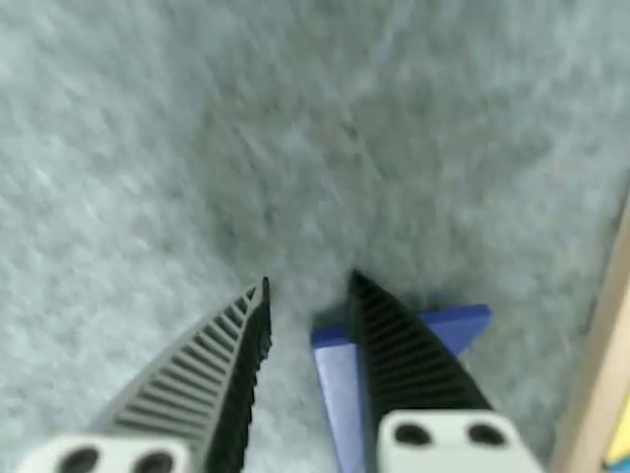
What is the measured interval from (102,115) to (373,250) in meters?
0.073

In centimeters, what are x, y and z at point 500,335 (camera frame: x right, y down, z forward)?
(5.3, 2.7, 12.6)

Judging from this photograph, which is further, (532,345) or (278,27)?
(532,345)

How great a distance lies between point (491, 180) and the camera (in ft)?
0.363

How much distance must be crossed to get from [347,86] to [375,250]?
42 mm

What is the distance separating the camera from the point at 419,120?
10.6 cm

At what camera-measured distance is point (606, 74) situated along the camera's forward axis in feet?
0.333

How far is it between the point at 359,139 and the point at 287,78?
22 mm

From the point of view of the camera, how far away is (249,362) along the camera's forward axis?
10.3 cm

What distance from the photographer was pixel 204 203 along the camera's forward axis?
112 mm

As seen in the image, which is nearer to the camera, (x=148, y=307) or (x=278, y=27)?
(x=278, y=27)

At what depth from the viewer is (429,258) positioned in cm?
11.8

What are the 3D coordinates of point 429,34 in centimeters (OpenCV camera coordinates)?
(2.6, -4.6, 9.9)

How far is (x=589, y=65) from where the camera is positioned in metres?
0.101

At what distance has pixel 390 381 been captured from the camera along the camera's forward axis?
3.56 inches

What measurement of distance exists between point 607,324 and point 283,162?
0.100m

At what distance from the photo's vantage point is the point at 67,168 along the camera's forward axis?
0.109 metres

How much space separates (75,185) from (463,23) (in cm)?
9.9

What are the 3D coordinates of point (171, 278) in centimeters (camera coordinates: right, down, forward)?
(-3.8, 1.0, 11.9)

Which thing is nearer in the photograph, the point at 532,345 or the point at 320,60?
the point at 320,60

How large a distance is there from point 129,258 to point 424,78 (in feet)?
0.283
